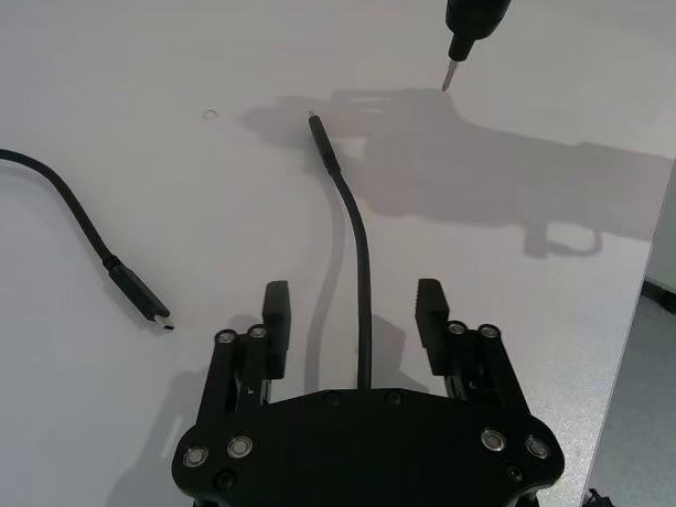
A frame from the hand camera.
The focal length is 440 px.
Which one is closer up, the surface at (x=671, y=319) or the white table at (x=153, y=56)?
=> white table at (x=153, y=56)
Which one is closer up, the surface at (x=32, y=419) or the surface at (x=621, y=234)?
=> surface at (x=32, y=419)
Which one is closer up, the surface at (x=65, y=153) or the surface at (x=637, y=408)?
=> surface at (x=65, y=153)
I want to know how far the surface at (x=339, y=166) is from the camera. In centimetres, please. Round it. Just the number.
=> 23
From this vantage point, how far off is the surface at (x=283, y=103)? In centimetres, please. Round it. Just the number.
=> 26
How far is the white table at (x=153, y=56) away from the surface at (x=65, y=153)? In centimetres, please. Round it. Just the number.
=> 9
